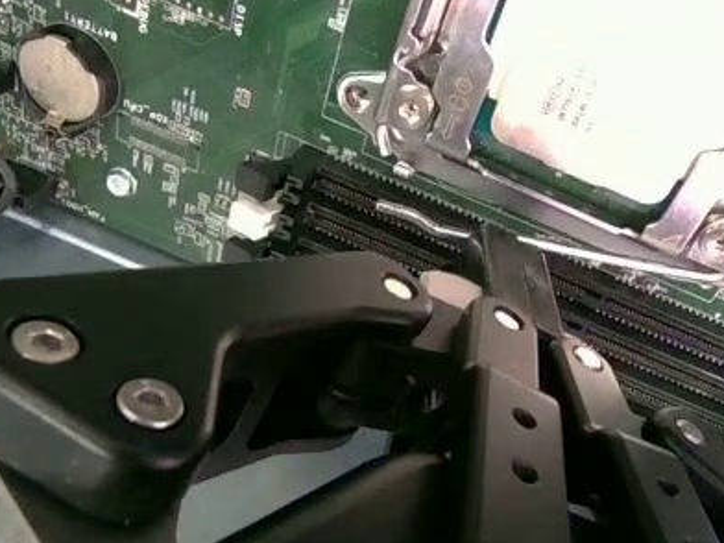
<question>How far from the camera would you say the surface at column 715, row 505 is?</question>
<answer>~10.3 centimeters</answer>
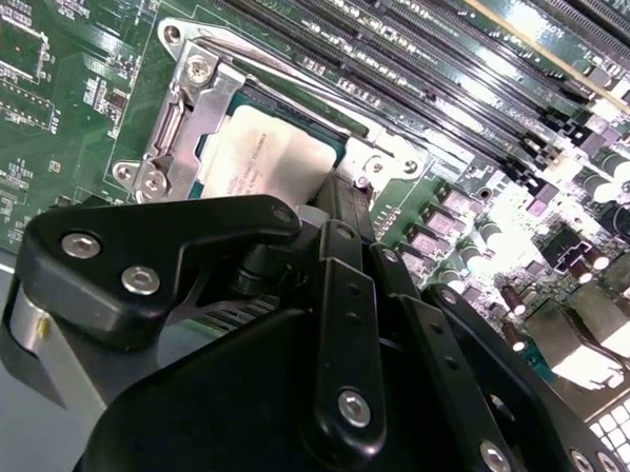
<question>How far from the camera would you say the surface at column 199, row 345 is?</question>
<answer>~20.2 centimeters</answer>
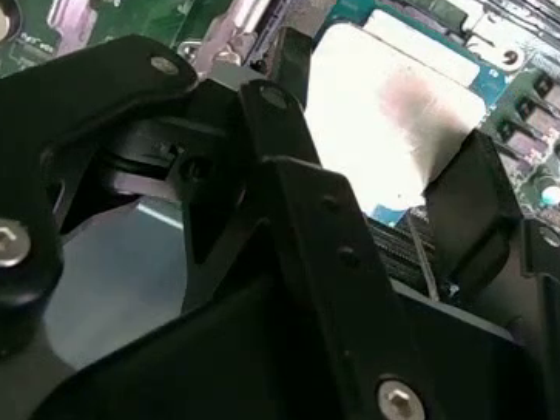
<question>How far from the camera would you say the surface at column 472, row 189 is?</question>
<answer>~14.1 centimeters</answer>
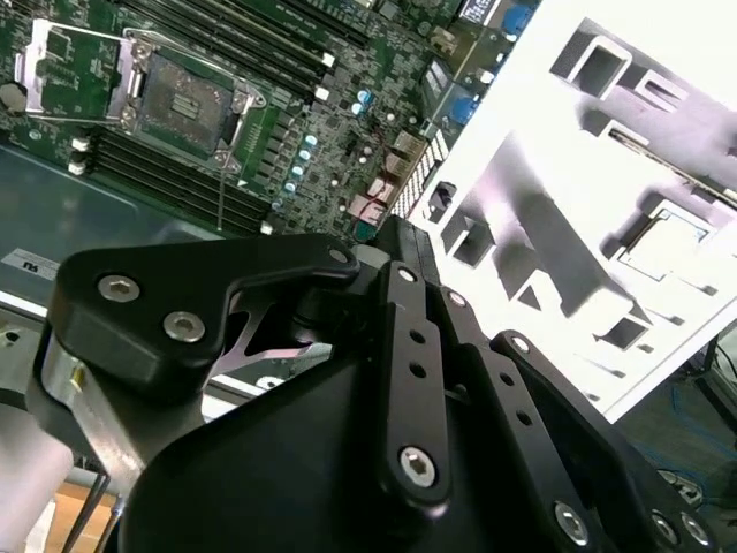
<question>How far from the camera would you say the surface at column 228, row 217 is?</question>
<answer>~37.4 centimeters</answer>
